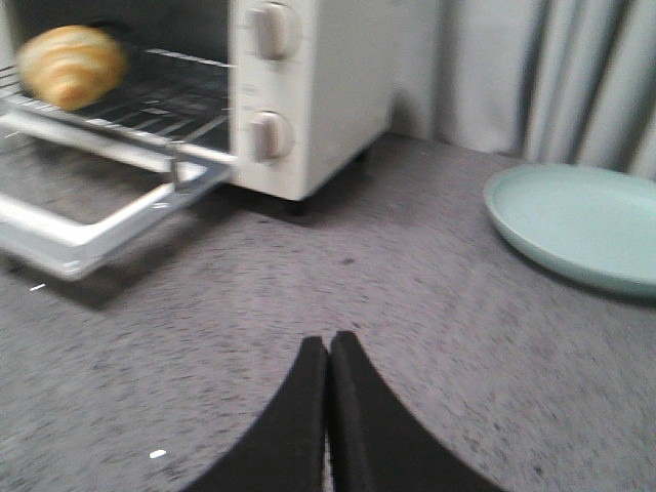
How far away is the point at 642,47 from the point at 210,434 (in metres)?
0.524

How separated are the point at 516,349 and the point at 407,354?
2.72 inches

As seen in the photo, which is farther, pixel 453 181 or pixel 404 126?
pixel 404 126

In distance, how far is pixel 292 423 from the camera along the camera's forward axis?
77mm

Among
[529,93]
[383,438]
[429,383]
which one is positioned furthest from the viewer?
[529,93]

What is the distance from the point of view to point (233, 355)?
29.6cm

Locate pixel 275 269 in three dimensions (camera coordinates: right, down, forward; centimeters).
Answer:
(-4.2, 2.5, 37.3)

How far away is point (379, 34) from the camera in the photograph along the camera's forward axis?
456 mm

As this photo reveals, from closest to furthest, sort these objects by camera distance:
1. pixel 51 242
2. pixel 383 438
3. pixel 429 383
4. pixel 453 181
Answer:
pixel 383 438 → pixel 429 383 → pixel 51 242 → pixel 453 181

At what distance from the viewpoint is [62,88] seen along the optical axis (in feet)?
1.298

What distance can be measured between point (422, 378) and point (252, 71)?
0.249 meters

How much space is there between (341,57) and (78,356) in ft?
0.920

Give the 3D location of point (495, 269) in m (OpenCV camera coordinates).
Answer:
(0.127, 0.026, 0.390)

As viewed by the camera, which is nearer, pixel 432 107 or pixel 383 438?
pixel 383 438

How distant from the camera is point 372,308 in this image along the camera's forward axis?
0.341m

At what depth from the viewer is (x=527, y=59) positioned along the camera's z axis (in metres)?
0.561

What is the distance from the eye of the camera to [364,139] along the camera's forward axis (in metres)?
0.501

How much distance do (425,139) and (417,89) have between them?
6.3 cm

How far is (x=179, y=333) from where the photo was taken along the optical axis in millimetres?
308

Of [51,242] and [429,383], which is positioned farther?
[51,242]

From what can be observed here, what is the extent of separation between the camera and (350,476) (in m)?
0.065

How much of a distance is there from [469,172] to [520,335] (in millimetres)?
264

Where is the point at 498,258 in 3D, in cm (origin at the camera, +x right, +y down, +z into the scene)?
(13.4, 1.9, 40.4)
